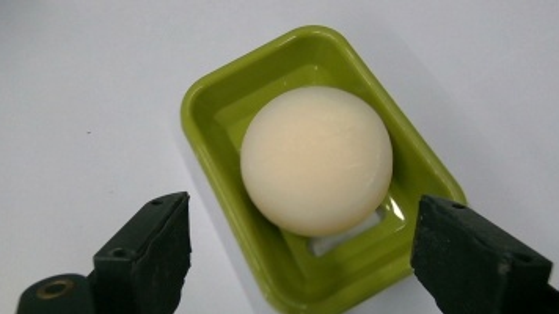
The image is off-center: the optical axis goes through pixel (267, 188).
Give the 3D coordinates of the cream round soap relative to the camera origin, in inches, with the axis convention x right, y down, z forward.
0.8, -0.7, 5.6
